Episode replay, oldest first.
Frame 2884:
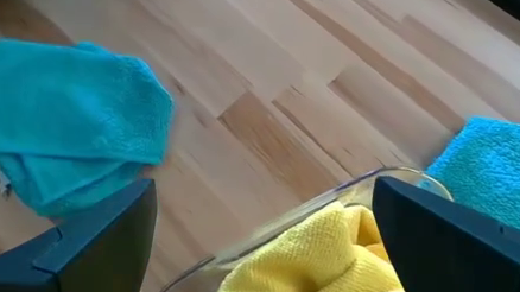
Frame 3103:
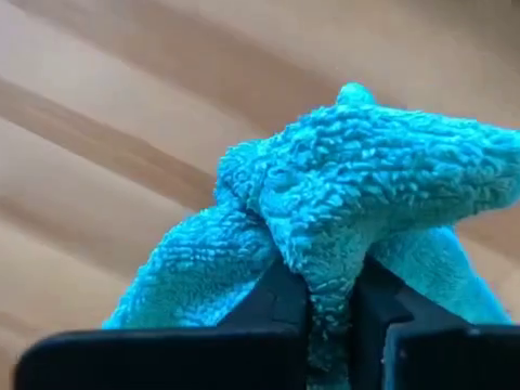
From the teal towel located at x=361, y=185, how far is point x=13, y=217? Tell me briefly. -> 14.8 cm
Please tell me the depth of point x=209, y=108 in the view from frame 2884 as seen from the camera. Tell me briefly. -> 32.6 cm.
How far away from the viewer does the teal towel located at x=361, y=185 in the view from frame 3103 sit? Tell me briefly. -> Roughly 7.8 cm from the viewpoint.
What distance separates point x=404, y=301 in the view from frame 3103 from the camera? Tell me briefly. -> Depth: 6.4 cm.
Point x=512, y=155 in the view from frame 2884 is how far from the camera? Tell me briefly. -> About 30.2 cm from the camera.
